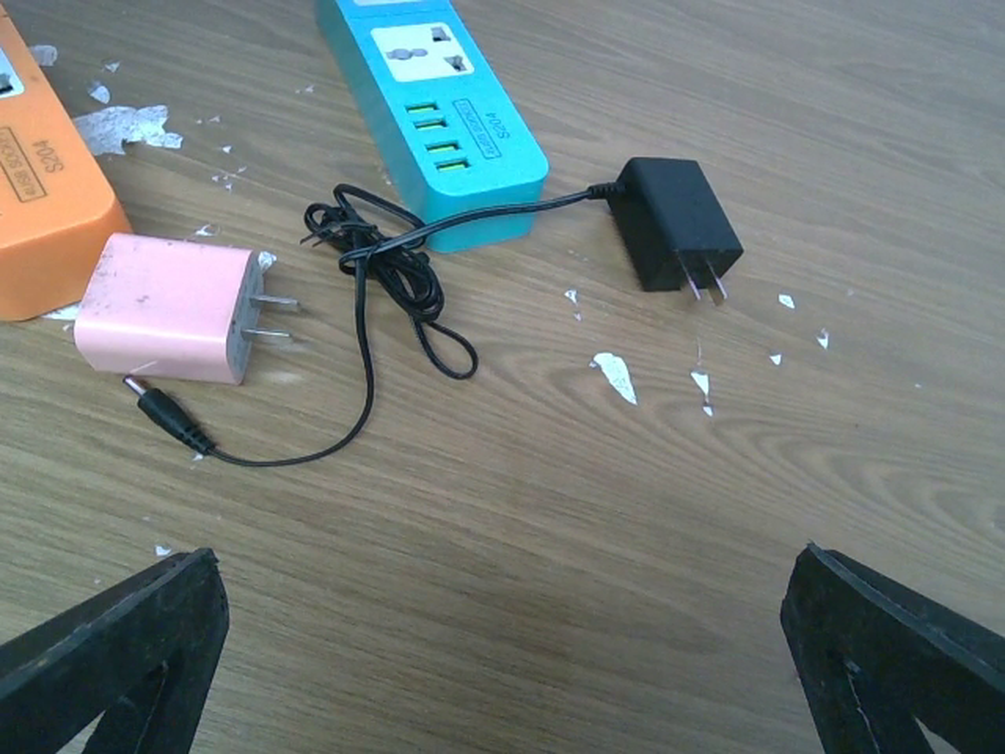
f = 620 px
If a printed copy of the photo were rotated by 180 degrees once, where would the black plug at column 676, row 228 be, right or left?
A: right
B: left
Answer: B
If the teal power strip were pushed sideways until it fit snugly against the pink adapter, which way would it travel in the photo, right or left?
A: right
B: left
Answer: B
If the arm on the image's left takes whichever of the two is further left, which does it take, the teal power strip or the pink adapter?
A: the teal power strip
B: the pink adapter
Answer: B
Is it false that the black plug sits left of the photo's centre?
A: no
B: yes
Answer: B
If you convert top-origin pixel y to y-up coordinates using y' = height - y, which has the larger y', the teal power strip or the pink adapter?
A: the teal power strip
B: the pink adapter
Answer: A
